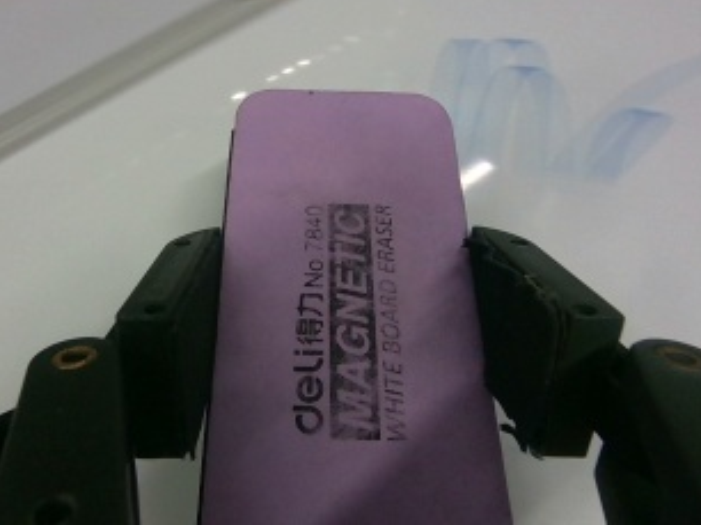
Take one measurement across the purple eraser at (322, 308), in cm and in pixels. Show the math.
Real size ≈ 4.4 cm
Edges: (221, 308), (475, 308)
Size in the image = 475 - 221 = 254 px
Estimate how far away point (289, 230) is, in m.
0.091
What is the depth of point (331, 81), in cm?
16.0
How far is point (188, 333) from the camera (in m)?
0.072
